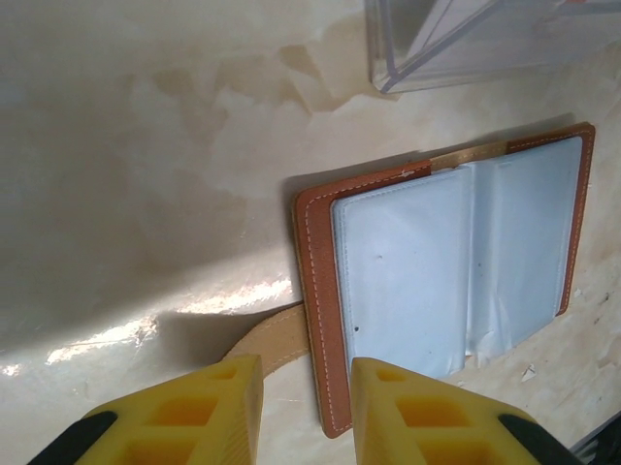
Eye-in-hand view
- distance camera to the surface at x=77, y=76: 9.0 centimeters
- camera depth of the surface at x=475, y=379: 20.4 centimeters
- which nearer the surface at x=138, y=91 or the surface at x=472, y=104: The surface at x=138, y=91
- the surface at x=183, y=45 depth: 9.8 centimeters
